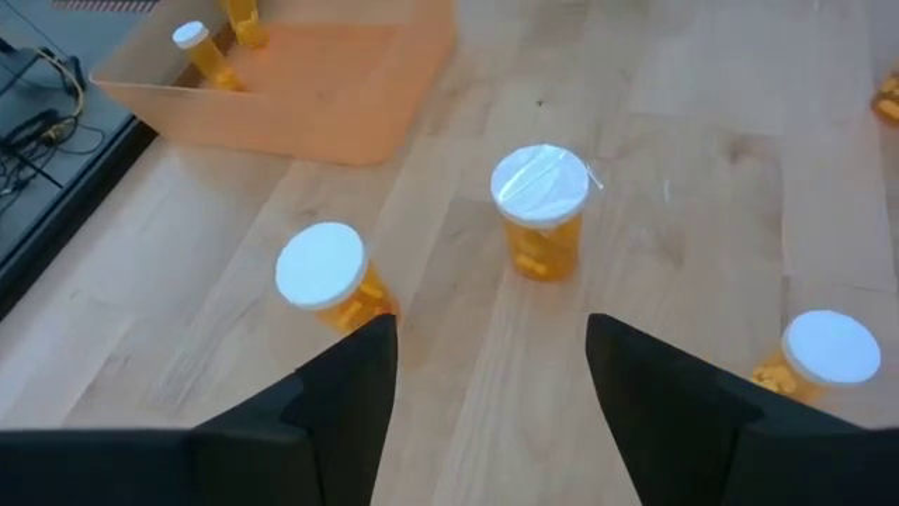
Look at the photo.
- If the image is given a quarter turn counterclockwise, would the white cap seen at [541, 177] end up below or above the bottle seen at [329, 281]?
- above
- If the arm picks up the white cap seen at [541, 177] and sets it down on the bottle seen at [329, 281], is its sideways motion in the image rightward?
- no
